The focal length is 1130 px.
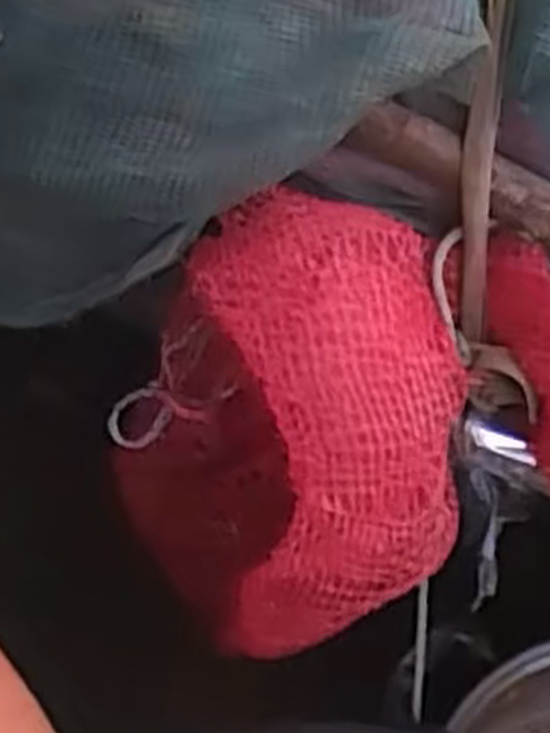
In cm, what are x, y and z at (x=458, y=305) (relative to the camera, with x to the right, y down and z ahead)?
(7.7, -2.6, 47.0)

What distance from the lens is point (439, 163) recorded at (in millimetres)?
451

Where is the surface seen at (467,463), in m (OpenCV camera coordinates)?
(0.083, 0.041, 0.493)

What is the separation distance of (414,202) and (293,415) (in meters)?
0.110

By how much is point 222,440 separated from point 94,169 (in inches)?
5.25

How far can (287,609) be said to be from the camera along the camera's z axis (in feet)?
1.509

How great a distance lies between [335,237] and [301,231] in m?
0.014

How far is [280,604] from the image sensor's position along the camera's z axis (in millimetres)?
460

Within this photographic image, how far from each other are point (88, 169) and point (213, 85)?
5.7 cm

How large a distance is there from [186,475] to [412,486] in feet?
0.398

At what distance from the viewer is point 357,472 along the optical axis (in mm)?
409

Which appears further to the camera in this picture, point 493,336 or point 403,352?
point 493,336

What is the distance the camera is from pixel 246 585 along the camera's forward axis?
46.5cm

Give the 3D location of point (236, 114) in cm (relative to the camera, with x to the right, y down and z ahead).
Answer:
(-1.5, -9.4, 41.6)

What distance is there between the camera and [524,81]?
17.00 inches

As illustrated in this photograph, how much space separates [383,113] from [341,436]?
0.439 ft

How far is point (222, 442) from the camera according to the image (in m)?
0.494

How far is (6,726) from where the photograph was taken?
1.089 feet

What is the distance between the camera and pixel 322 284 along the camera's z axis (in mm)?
415
